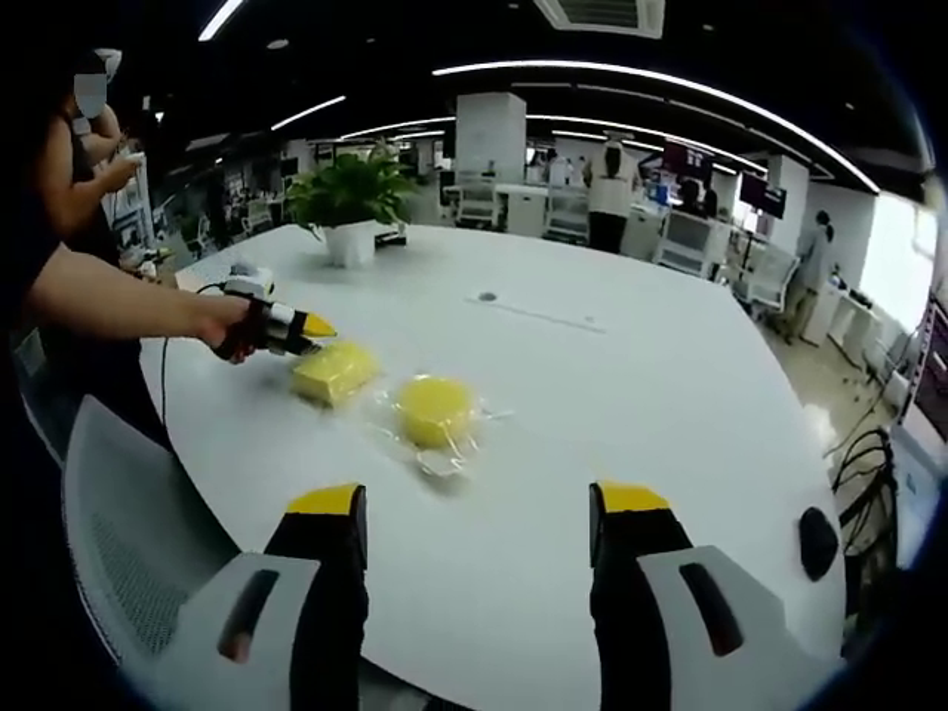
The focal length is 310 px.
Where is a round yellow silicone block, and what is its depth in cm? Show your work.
Location: (436, 406)
Endpoints: (400, 412), (470, 412)
Apparent size = 470 − 400 = 70 px
True size ≈ 7.3 cm
Depth = focal length × true size ÷ apparent size = 310 × 7.3 ÷ 70 = 32.3 cm
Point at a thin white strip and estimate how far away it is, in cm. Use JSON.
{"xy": [336, 99], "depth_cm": 351.0}
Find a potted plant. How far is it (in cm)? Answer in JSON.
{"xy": [353, 196], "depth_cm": 68.4}
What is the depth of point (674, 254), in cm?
215.0
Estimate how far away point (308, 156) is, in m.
4.778
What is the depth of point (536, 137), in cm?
509.7
